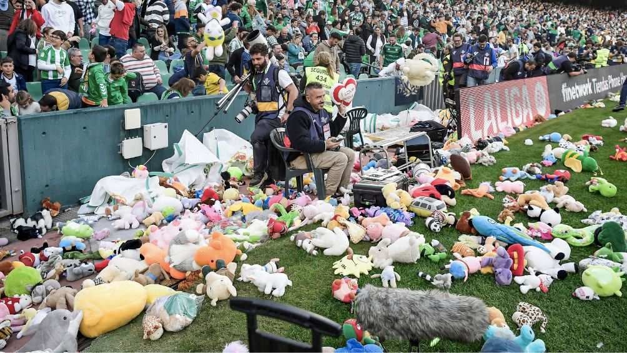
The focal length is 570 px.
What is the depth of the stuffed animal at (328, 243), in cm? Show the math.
Endpoints: (312, 241), (349, 241)
Real span ≈ 33.3 cm
Span in pixels = 349 - 312 = 37 px
Distance = focal length * real span / span in pixels = 570 * 33.3 / 37 = 513.0 cm
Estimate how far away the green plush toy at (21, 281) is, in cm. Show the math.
Endpoints: (4, 281), (42, 280)
Real span ≈ 31.9 cm
Span in pixels = sqrt((42 - 4)^2 + (281 - 280)^2) = 38 px
Distance = focal length * real span / span in pixels = 570 * 31.9 / 38 = 478.5 cm
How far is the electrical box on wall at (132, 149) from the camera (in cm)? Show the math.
Endpoints: (120, 148), (143, 148)
Real span ≈ 31.0 cm
Span in pixels = 143 - 120 = 23 px
Distance = focal length * real span / span in pixels = 570 * 31.0 / 23 = 768.3 cm
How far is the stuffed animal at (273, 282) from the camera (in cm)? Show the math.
Endpoints: (250, 281), (292, 284)
Real span ≈ 33.6 cm
Span in pixels = sqrt((292 - 250)^2 + (284 - 281)^2) = 42 px
Distance = focal length * real span / span in pixels = 570 * 33.6 / 42 = 456.0 cm
